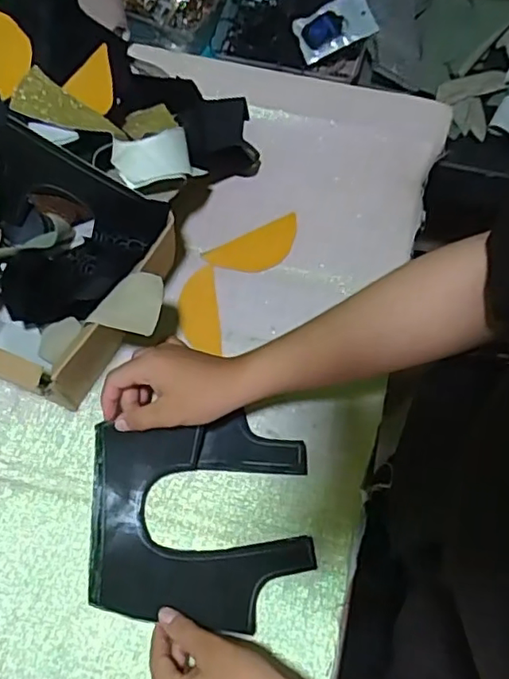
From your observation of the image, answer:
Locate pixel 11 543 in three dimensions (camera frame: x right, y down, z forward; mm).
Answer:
(-209, 175, 490)

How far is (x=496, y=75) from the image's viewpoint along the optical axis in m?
0.84

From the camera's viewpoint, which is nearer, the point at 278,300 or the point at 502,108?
the point at 278,300

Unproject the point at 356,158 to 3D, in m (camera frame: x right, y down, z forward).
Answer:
(0.108, -0.196, 0.665)

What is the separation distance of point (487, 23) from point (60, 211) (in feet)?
2.18

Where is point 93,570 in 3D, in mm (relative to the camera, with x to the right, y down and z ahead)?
(-133, 190, 474)

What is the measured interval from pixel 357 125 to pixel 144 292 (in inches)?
13.46

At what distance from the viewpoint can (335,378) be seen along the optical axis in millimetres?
462

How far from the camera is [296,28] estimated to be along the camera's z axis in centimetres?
81.1

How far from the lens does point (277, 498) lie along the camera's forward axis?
52.6 centimetres

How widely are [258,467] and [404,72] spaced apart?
2.003 feet

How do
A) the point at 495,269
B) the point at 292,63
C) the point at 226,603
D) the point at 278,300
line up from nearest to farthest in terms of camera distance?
the point at 495,269 → the point at 226,603 → the point at 278,300 → the point at 292,63

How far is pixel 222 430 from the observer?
52.8 centimetres

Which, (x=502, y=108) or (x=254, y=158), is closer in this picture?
(x=254, y=158)

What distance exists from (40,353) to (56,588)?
199 millimetres

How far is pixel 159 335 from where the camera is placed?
55.4 centimetres

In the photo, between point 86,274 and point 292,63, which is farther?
point 292,63

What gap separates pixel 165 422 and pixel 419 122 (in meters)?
0.44

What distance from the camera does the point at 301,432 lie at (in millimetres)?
554

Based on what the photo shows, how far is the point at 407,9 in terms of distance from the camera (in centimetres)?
85.0

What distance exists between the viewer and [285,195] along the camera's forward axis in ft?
2.20

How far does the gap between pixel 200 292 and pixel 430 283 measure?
0.795ft

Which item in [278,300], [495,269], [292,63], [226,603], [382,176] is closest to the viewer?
[495,269]
